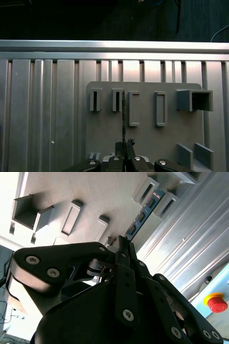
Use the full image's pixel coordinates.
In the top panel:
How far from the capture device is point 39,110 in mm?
248

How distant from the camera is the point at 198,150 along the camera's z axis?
0.782 ft

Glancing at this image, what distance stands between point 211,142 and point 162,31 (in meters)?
1.000

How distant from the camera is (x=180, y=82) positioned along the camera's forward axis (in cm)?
25.9

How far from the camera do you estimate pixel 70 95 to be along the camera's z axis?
25.1 cm

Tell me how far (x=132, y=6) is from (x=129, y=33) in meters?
0.223

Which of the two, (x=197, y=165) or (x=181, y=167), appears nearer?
(x=181, y=167)

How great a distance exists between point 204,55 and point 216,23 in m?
1.179

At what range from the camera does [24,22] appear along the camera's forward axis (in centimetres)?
103.7

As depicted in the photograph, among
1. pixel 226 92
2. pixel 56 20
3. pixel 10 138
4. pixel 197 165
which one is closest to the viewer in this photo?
pixel 197 165

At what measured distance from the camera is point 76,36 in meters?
1.044

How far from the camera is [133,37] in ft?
3.498

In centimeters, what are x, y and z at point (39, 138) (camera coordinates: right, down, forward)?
(-13.0, 8.9, 24.6)

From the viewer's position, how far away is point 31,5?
1043mm

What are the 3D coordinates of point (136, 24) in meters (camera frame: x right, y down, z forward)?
(0.171, -0.485, 1.074)

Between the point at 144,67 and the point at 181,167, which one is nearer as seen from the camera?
the point at 181,167

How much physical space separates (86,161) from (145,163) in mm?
44
